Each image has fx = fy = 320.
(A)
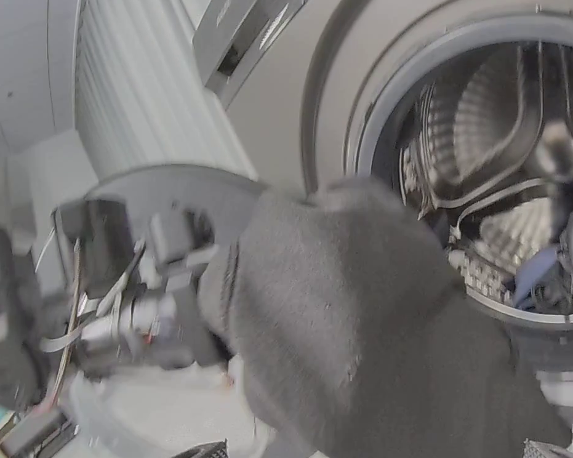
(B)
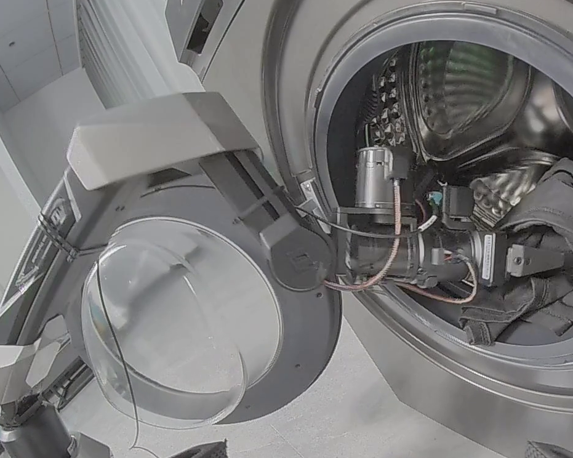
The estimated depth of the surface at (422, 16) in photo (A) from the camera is 20.3 cm.
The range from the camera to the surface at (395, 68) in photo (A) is 23.2 cm.
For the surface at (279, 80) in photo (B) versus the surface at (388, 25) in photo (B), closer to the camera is the surface at (388, 25) in photo (B).
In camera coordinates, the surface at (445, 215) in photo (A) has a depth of 55.6 cm.
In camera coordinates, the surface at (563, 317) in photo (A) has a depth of 25.3 cm.
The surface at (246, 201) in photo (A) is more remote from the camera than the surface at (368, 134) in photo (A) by 6.8 cm.
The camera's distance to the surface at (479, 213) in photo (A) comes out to 51.5 cm.
